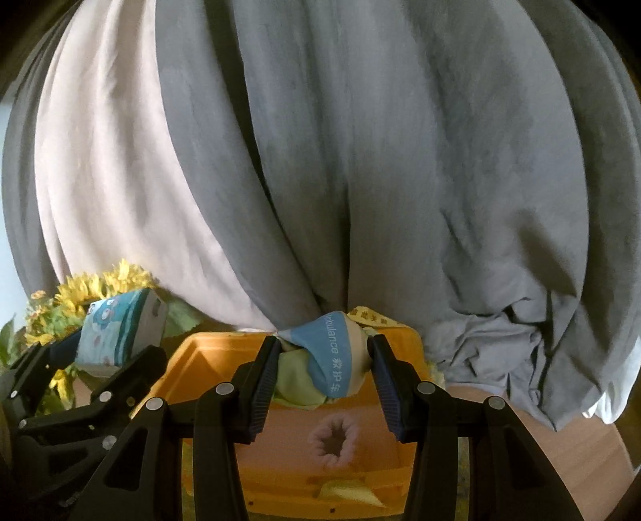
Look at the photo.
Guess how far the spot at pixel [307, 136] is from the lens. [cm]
About 24.0 centimetres.
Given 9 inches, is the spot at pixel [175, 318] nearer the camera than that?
Nope.
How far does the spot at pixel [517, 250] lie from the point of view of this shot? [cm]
About 23.8 centimetres.
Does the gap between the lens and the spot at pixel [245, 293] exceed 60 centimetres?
Nope.
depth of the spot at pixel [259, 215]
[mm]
About 266 millimetres.
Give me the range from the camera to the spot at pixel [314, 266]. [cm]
About 31.2 centimetres.
